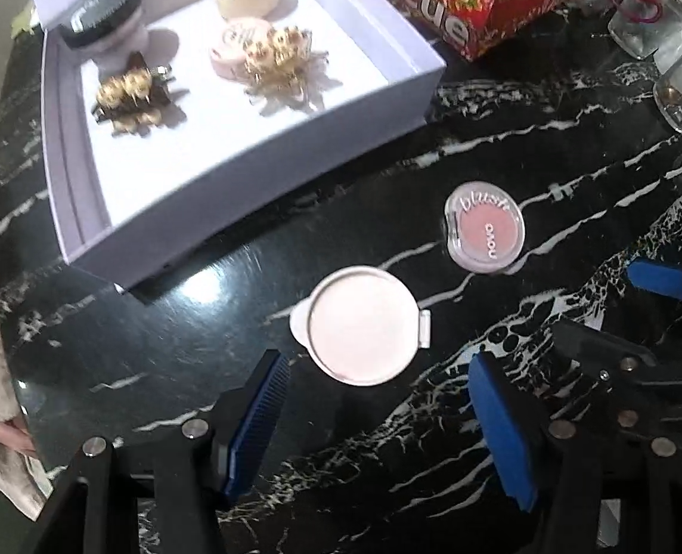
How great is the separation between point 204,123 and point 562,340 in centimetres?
24.1

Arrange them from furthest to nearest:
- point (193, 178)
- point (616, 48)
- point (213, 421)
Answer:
point (616, 48) > point (193, 178) > point (213, 421)

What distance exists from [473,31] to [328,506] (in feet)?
1.06

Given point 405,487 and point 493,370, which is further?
point 405,487

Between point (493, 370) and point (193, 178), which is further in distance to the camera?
point (193, 178)

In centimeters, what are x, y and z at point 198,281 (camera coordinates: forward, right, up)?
(19.9, -8.1, -0.3)

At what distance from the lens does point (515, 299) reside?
8.14 inches

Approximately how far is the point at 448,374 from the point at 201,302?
0.14 meters

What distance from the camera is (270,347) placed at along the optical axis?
7.65 inches

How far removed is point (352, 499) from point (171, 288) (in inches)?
6.17

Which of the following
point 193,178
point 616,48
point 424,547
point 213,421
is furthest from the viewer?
point 616,48

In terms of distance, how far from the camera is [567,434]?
0.213 ft

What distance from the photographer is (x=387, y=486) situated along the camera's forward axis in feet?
0.60

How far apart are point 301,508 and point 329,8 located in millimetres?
344

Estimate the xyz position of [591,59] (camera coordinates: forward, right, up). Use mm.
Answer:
(260, 250, 222)

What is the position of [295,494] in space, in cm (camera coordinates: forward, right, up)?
(17.9, -2.8, -12.1)

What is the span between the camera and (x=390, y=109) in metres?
0.19

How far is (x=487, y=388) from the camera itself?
94 mm

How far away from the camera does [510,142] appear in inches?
9.01

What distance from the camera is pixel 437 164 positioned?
0.725 ft

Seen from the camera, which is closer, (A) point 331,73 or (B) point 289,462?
(B) point 289,462

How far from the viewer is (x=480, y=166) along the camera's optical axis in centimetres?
22.3

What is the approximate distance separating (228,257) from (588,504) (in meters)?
0.20
